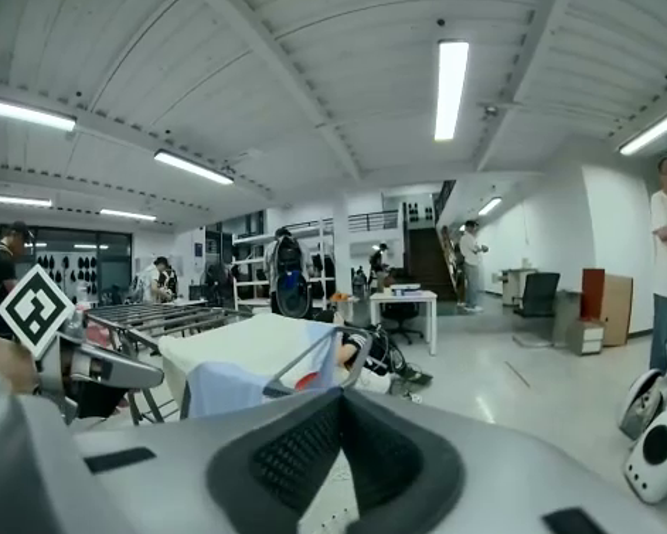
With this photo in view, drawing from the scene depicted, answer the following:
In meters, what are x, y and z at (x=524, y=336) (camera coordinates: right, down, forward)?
(2.848, 0.988, 2.379)

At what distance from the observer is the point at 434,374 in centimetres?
183.6

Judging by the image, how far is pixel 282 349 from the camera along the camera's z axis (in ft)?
2.013

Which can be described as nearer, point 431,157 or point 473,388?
point 473,388

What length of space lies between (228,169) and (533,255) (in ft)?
17.909

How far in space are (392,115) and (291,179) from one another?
7.469 ft

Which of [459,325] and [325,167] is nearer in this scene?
[459,325]

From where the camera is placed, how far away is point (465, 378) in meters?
1.643

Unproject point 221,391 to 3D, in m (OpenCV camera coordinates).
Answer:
(-0.214, 0.229, 0.338)

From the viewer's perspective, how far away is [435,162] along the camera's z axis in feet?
10.745

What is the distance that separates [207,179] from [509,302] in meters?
6.337

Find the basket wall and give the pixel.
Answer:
[323, 516]

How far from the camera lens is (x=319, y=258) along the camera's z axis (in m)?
3.406

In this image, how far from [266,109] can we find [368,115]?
3.781ft

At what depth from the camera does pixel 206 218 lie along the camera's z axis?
500.1 cm

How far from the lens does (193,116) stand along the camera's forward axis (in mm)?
1960

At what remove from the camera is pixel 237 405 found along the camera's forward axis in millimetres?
329
